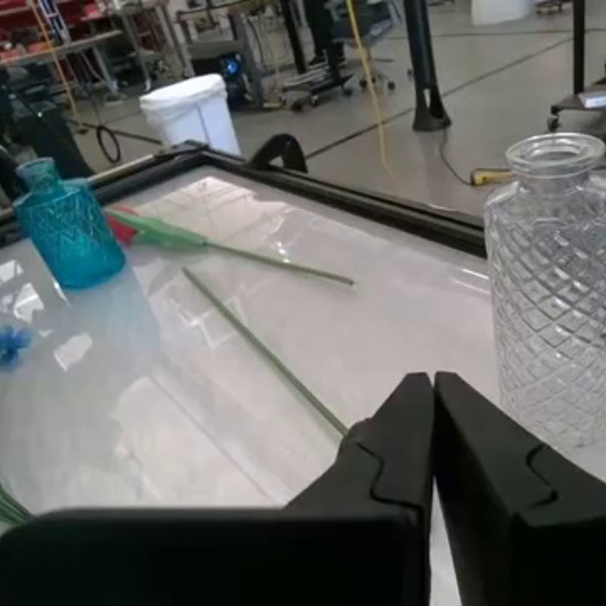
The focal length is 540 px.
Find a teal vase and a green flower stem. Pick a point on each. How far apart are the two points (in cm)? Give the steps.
Teal vase: at (59, 212), depth ≈ 46.6 cm
Green flower stem: at (197, 283), depth ≈ 45.5 cm
Gap in the image plane ≈ 13.9 cm
Depth gap = 46.6 - 45.5 = 1.1 cm
Distance = √(gap in the image plane² + depth gap²) = √(13.9² + 1.1²) = 13.9 cm
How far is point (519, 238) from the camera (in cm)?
21.3
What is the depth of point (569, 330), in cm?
22.8
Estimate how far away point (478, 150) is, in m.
2.93
